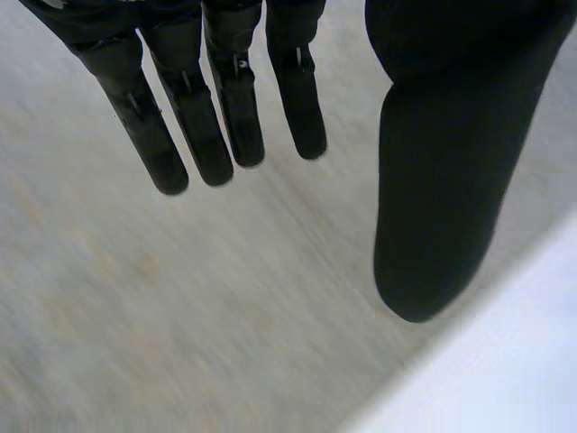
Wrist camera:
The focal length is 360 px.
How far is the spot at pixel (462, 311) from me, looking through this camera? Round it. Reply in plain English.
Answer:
The camera is 63 cm from the spot at pixel (462, 311).
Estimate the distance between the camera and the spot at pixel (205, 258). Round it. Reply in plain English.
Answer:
Depth: 58 cm.
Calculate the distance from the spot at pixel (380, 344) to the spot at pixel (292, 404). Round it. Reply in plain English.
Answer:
Around 17 cm.
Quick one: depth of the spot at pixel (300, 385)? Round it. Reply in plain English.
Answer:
Approximately 56 cm.
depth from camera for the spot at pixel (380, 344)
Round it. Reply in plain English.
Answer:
That's 60 cm.
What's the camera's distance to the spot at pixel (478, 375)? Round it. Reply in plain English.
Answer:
The depth is 47 cm.
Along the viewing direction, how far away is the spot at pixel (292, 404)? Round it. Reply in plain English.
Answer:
Approximately 55 cm.
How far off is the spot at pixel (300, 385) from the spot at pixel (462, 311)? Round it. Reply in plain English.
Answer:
approx 32 cm
